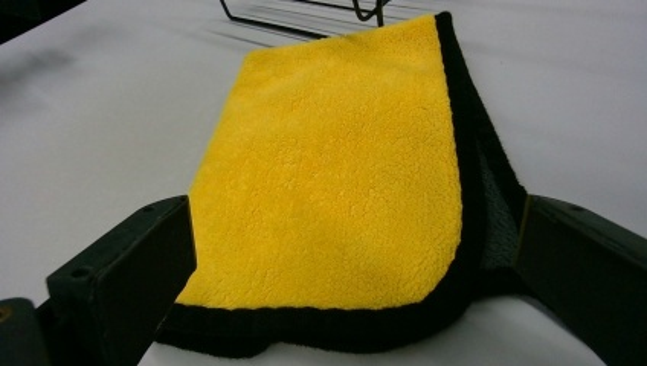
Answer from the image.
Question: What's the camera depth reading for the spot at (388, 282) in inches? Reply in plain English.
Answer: Roughly 5.3 inches from the viewpoint.

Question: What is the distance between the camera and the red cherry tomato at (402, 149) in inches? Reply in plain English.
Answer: I can't spot any red cherry tomato.

